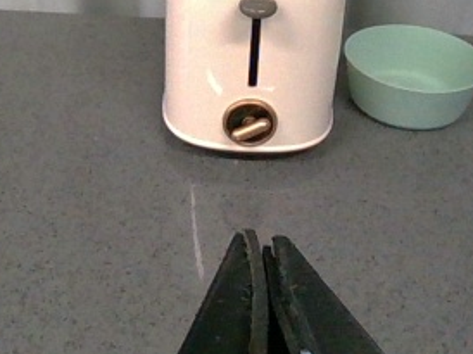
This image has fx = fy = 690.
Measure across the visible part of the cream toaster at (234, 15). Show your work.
Actual size: about 12.3 cm
Endpoints: (166, 13), (341, 19)
Apparent size = sqrt((341 - 166)^2 + (19 - 13)^2) = 175 px
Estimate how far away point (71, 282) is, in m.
0.43
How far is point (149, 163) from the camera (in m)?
0.54
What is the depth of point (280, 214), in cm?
48.5
